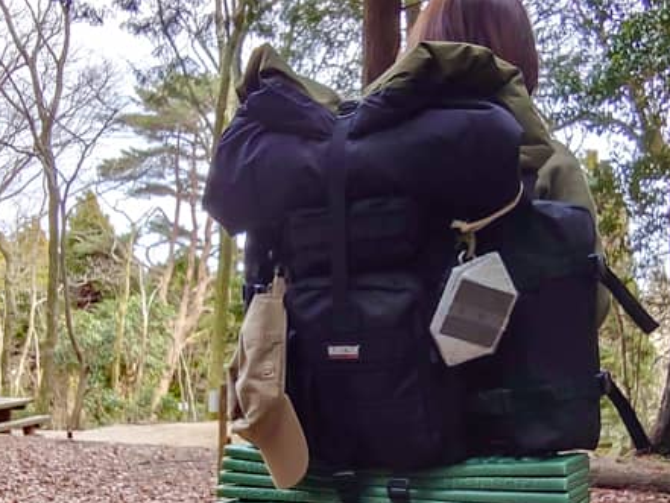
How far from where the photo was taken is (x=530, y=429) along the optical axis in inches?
43.4

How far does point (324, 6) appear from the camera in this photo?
909 centimetres

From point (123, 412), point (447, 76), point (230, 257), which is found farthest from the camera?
point (123, 412)

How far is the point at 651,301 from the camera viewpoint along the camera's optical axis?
502 inches

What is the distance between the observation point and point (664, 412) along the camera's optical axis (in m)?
8.00

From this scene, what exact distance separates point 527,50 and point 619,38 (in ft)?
13.3

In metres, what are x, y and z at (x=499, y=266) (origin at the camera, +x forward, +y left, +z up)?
(1.10, -0.21, -0.02)

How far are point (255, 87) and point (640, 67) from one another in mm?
4295

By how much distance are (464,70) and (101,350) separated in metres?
20.9

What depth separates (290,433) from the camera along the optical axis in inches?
46.2

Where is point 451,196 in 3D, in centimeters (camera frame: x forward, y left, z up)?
(110, -15, 7)

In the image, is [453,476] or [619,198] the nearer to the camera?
[453,476]

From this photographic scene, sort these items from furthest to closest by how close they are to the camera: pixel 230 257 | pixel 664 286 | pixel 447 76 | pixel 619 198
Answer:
pixel 664 286 → pixel 230 257 → pixel 619 198 → pixel 447 76

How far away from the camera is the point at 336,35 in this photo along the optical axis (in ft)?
30.8

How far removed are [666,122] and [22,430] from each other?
29.5ft

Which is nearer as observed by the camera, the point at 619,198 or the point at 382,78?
the point at 382,78

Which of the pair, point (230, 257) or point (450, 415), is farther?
point (230, 257)

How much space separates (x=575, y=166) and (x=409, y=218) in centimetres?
28

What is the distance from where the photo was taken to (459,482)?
3.69ft

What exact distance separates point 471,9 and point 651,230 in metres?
6.11

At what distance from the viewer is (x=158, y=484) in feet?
23.1

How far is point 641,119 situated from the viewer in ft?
19.0

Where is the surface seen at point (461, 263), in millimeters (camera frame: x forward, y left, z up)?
(1125, -167, -16)
